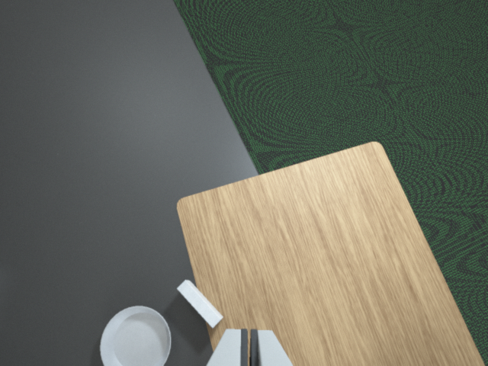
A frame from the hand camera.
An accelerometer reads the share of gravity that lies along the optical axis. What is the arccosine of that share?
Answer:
17 degrees
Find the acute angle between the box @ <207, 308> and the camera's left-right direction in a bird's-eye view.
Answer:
45 degrees
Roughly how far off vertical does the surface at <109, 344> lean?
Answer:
29 degrees
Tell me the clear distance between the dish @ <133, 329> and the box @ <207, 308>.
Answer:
0.043m
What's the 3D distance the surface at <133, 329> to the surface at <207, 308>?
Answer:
0.124m
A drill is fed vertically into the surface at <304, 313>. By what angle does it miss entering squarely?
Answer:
0 degrees
